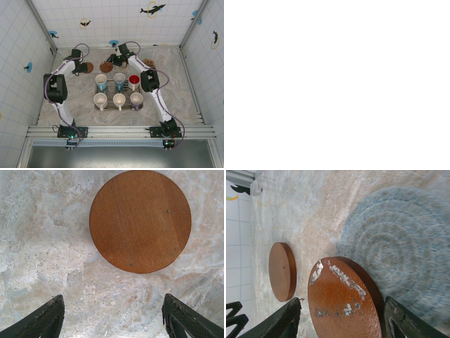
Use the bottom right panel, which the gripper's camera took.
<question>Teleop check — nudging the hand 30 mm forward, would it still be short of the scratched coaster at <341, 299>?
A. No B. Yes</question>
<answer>A.</answer>
